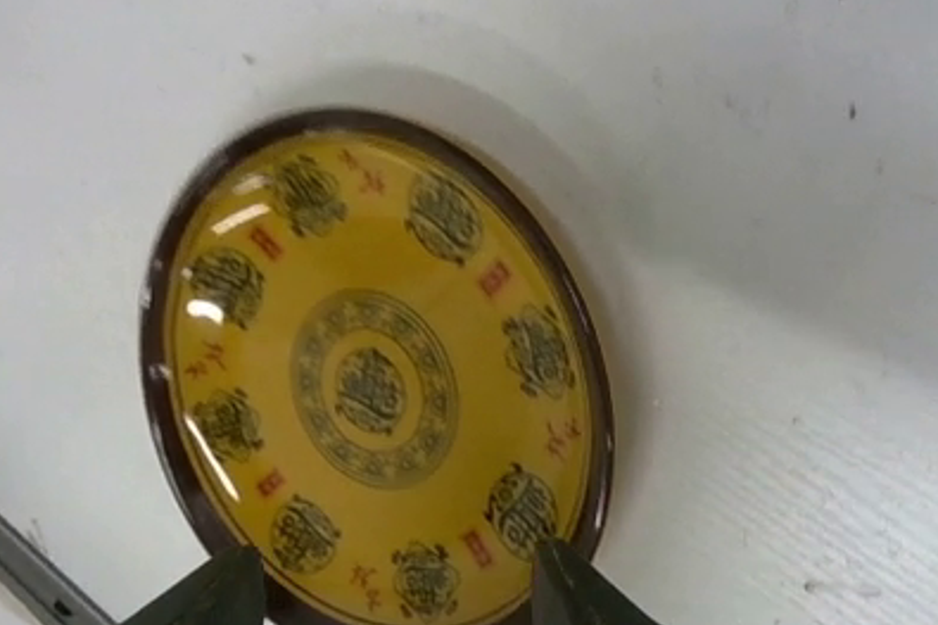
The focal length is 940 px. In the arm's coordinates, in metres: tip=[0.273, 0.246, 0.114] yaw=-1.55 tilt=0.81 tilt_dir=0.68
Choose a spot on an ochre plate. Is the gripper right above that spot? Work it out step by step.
Ochre plate: at (378, 386)
Going straight down, the gripper lands at: (605, 440)
Offset right in the image: about -0.066 m
Offset up in the image: about 0.005 m
Image right, in the arm's axes = (cos(yaw), sin(yaw)) = (cos(-1.55), sin(-1.55)) = (0.021, -1.000)
Image up, in the arm's axes = (-sin(yaw), cos(yaw)) = (1.000, 0.021)
Move = offset right * image right + offset up * image up = -0.066 * (0.021, -1.000) + 0.005 * (1.000, 0.021) = (0.004, 0.066) m
New position = tip + move = (0.273, 0.246) + (0.004, 0.066) = (0.277, 0.312) m
Length of the move = sqrt(0.004^2 + 0.066^2) = 0.066 m
Lined up (within 0.02 m)? 0.066 >= 0.02, so no
